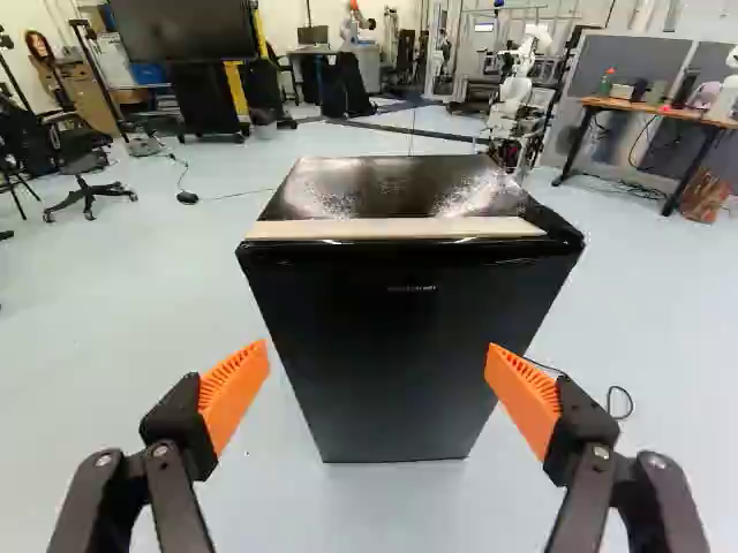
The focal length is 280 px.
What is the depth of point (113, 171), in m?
3.07
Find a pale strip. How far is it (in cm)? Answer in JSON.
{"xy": [392, 229], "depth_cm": 41.0}
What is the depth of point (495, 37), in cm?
601.8
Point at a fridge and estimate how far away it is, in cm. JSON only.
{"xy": [385, 311], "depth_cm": 44.4}
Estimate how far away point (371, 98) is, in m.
7.10
